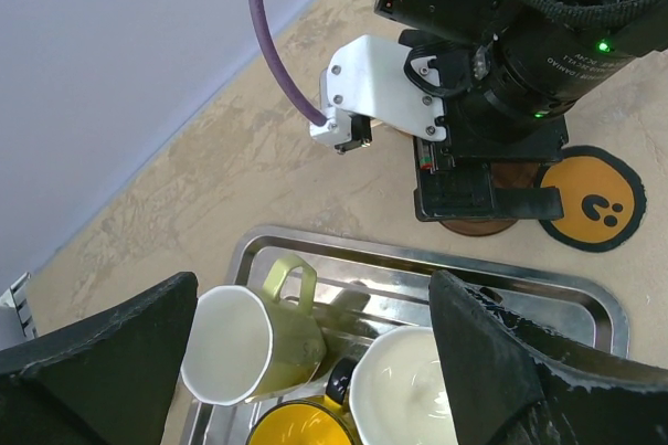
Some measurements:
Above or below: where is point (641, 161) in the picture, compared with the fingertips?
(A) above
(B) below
A

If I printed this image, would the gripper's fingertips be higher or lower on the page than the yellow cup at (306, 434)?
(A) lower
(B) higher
B

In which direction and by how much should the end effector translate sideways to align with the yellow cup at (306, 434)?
1.3 cm left

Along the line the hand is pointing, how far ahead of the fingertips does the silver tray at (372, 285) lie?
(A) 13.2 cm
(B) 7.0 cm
A

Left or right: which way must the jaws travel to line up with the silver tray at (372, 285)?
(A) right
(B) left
A

